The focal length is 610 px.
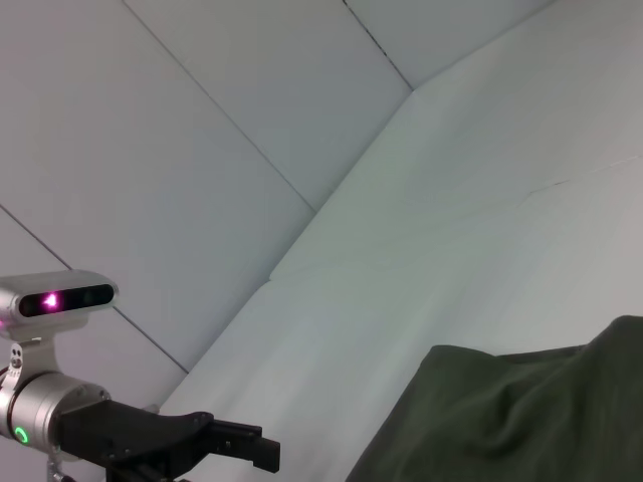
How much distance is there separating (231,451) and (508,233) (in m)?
0.320

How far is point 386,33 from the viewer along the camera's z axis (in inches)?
50.97

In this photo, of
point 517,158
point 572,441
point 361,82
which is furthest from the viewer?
point 361,82

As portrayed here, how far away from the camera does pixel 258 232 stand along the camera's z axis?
1115mm

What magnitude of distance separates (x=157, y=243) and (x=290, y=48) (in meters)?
0.488

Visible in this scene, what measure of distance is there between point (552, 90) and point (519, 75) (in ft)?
0.498

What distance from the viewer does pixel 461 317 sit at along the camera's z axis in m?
0.518

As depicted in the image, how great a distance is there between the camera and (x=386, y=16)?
1.265m

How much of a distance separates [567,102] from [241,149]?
60.4 centimetres

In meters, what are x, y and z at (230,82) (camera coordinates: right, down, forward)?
(-0.180, -0.300, 1.137)

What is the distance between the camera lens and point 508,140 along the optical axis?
751mm

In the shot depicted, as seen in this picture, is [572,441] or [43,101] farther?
[43,101]

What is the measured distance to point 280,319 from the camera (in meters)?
0.856

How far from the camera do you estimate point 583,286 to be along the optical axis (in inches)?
17.13

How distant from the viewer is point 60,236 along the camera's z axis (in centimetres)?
93.0

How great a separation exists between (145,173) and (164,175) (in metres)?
0.032

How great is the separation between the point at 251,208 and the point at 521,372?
81.0 centimetres

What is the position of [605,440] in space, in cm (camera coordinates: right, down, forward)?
(11.8, 8.3, 26.1)

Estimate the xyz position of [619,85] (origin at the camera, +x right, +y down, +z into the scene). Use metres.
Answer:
(0.305, -0.166, 0.643)

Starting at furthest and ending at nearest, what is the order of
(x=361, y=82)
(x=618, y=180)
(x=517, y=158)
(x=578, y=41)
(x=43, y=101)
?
(x=361, y=82) → (x=43, y=101) → (x=578, y=41) → (x=517, y=158) → (x=618, y=180)

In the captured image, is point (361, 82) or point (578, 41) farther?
point (361, 82)

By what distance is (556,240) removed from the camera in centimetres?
50.6

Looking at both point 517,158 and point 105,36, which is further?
point 105,36
